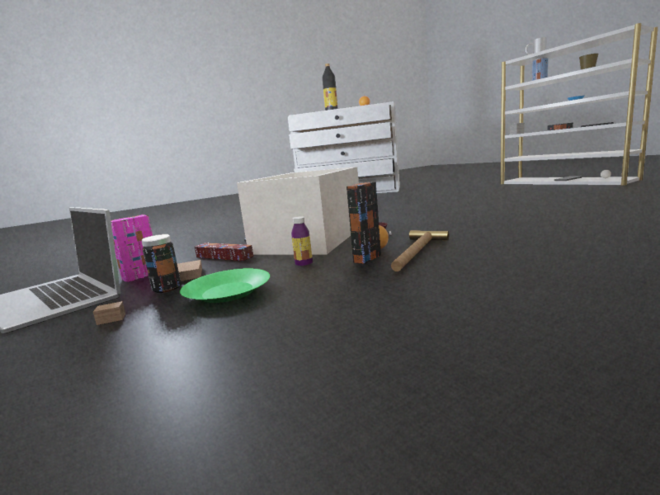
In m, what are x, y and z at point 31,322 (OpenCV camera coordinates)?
(-0.600, 0.152, 0.746)

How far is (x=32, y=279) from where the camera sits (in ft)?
3.671

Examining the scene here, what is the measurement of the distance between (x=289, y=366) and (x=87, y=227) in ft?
2.421

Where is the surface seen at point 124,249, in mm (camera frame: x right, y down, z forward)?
(-536, 5, 970)

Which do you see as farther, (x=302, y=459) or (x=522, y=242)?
(x=522, y=242)

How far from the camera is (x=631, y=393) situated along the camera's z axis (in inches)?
15.13

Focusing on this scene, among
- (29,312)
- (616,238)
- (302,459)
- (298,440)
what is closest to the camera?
(302,459)

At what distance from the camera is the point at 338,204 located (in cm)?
114.6

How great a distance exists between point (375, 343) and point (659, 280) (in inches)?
20.90

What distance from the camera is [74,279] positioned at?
1017 millimetres

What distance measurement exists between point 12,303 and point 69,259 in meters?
0.533

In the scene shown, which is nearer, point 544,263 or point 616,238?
point 544,263

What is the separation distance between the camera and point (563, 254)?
83.8 cm

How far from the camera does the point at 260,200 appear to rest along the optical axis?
107.8cm

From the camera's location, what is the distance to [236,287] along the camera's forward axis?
2.740 ft

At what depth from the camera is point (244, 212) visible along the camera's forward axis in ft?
3.632

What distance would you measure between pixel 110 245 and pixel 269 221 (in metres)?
0.410

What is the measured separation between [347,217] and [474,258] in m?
0.471

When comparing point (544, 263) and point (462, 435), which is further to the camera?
point (544, 263)

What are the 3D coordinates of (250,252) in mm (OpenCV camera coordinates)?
(-235, 16, 1097)

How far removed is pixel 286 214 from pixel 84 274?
0.582 m

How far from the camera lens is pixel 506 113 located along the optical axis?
2099 mm

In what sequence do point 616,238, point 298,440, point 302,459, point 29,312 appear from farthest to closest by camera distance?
point 616,238 > point 29,312 > point 298,440 > point 302,459
